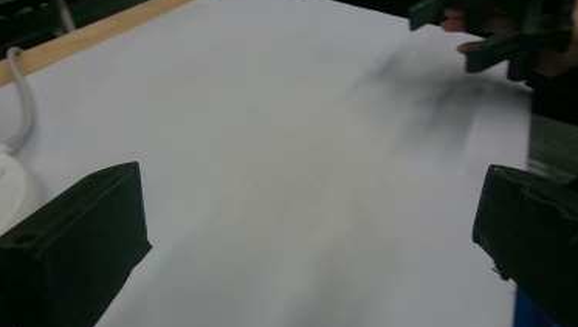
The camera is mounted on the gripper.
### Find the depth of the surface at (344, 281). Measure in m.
0.227 m

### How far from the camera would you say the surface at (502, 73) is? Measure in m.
0.439 m

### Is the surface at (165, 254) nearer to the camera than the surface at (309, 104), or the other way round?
The surface at (165, 254)

